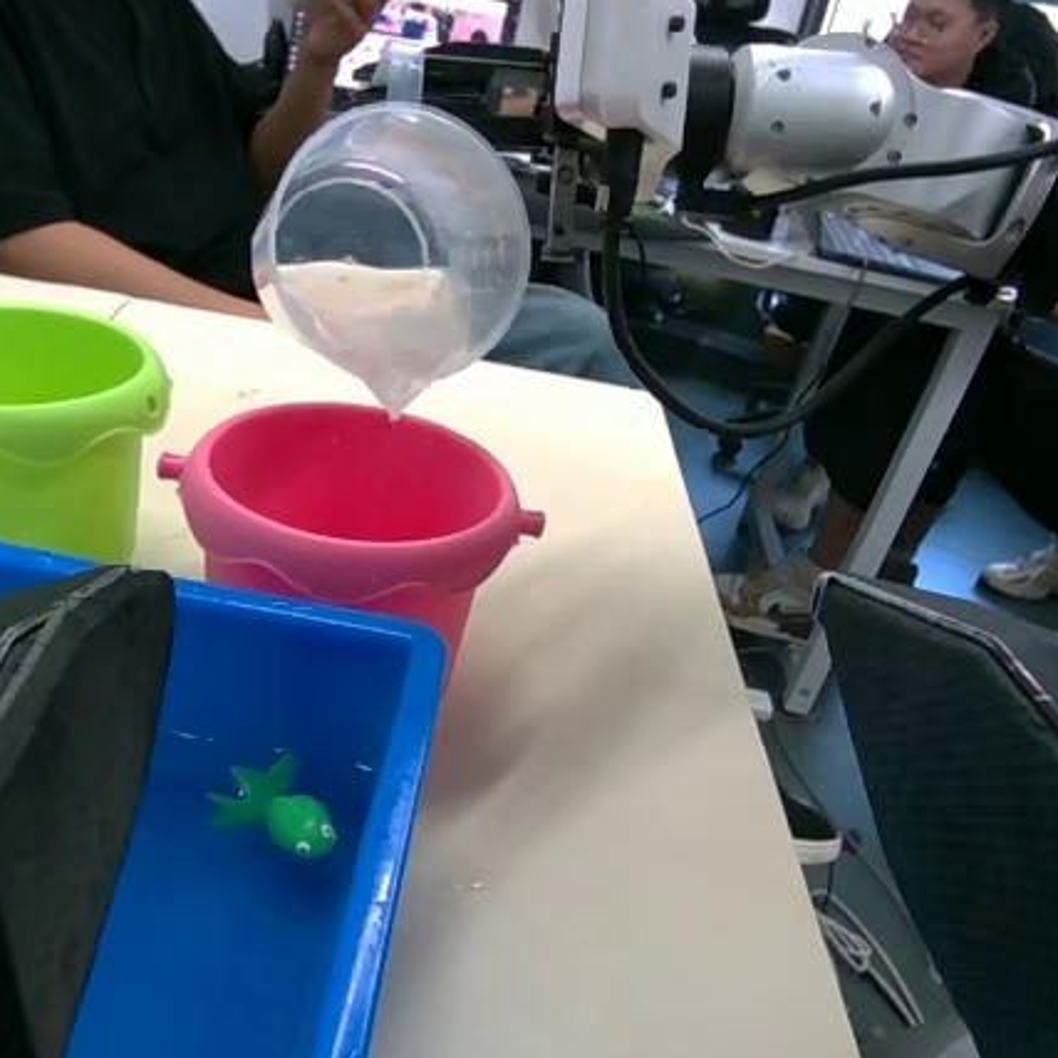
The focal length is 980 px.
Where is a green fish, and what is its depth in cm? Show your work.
Pixel: (298, 821)
Edge pixels: (268, 834), (294, 759)
Size in the image = √((294 - 268)² + (834 - 759)²) = 79 px
Real size ≈ 2.4 cm
Depth = focal length × real size / size in the image = 980 × 2.4 / 79 = 29.8 cm
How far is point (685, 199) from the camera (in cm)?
36.3
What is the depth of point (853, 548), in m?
1.498
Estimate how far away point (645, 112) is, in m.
0.315
